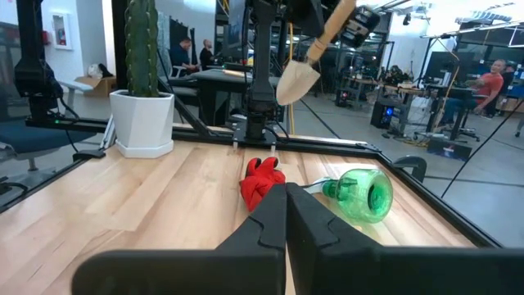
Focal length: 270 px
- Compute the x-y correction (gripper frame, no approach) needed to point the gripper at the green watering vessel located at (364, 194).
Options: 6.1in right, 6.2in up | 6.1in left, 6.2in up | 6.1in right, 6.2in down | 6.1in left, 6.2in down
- 6.1in right, 6.2in down
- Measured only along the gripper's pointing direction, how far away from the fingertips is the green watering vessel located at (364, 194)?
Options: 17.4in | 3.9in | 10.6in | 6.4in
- 10.6in
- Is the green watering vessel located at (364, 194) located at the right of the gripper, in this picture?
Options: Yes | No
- Yes
